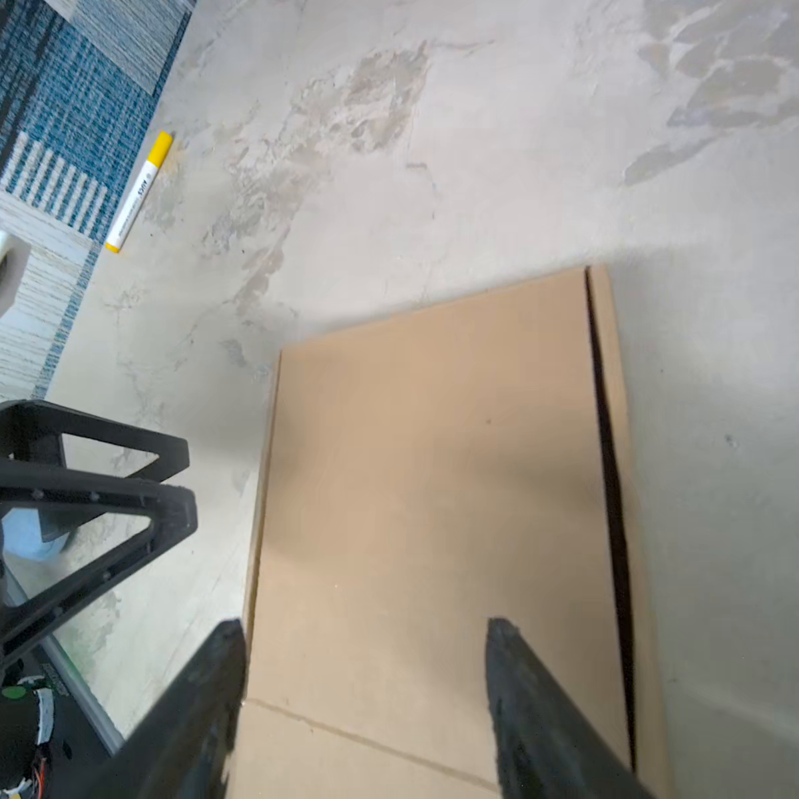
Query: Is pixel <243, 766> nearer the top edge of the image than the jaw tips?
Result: No.
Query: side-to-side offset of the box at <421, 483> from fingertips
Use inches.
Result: Right: 0.8 in.
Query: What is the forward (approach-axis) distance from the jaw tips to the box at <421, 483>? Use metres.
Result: 0.074 m.
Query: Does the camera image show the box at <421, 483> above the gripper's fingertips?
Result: Yes.
